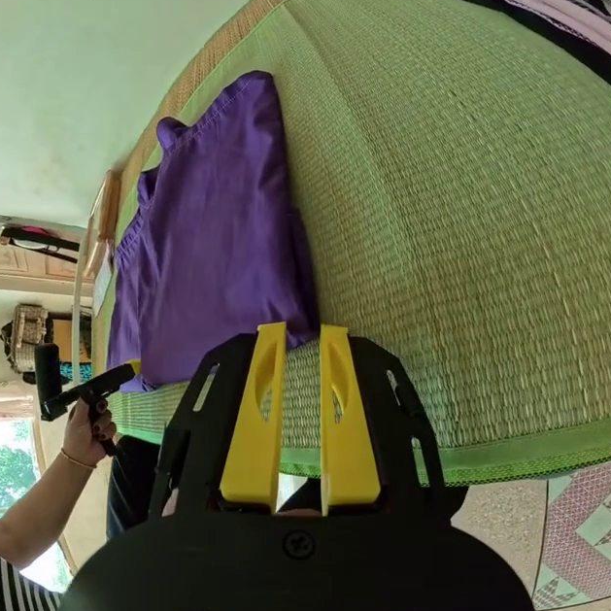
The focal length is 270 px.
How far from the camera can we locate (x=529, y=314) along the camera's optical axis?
0.410 ft

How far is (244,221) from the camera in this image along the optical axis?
0.880 feet

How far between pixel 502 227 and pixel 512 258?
0.021 meters

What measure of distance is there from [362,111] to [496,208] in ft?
0.504

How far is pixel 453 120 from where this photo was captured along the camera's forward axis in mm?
165

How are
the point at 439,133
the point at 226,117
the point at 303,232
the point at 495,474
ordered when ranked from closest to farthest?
the point at 495,474 < the point at 439,133 < the point at 303,232 < the point at 226,117

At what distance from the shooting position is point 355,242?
20.7 centimetres

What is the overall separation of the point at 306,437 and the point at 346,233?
0.542 ft

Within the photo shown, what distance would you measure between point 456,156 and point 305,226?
0.449 ft

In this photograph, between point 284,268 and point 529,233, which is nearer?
point 529,233

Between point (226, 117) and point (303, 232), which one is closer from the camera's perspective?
point (303, 232)

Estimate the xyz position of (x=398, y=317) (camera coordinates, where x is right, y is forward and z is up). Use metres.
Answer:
(0.062, 0.176, -0.007)

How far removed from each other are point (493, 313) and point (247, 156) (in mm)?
295

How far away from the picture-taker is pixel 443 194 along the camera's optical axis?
0.550 ft

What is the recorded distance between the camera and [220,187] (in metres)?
0.319

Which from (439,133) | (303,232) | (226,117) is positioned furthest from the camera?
(226,117)

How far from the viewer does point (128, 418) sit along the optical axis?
521 mm

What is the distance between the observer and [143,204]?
53.9 centimetres

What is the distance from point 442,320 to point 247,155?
275mm

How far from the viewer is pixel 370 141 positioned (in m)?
0.209

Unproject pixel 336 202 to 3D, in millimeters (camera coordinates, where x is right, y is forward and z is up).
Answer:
(26, 224, 87)

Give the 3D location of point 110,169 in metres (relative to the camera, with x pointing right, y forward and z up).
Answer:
(-0.832, 0.936, 0.613)

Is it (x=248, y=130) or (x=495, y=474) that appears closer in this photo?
(x=495, y=474)
